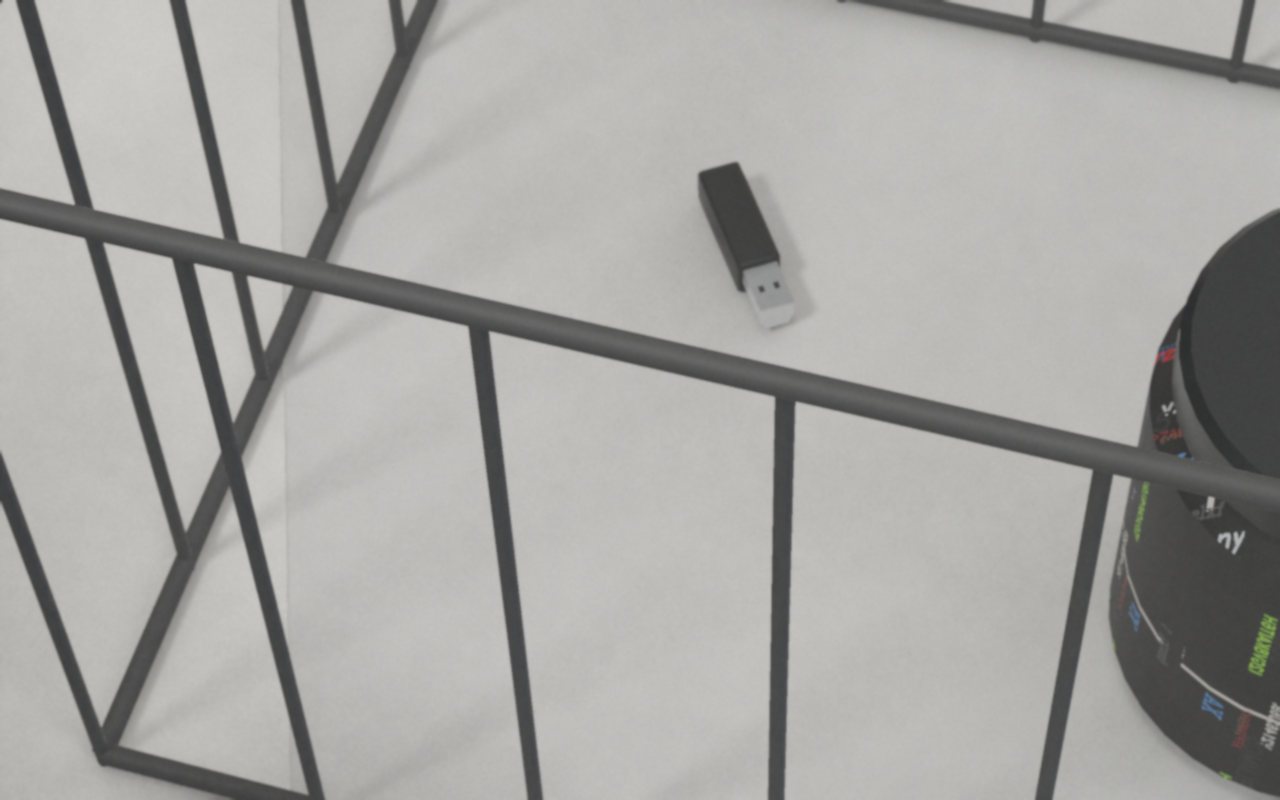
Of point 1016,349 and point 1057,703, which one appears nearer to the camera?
point 1057,703

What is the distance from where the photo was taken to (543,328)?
1.515 ft

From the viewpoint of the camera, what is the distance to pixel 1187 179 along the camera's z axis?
722mm

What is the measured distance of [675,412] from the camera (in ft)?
2.264

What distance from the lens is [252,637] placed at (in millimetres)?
661

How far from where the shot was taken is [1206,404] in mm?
563

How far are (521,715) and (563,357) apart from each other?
0.479 feet

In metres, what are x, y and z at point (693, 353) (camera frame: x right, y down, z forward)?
(0.008, -0.007, 0.458)

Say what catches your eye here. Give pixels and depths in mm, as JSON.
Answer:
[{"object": "plug", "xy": [745, 241], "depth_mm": 701}]

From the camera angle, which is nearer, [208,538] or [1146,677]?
[1146,677]

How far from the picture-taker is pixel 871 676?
2.141ft

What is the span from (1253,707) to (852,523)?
105mm

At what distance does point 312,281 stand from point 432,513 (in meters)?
0.213

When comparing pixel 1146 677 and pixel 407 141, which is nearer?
pixel 1146 677

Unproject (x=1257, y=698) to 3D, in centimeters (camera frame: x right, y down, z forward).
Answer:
(11.8, 5.7, 60.0)

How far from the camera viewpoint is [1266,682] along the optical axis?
594mm

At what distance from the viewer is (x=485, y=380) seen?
0.478 meters

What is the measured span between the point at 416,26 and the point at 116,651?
0.574ft
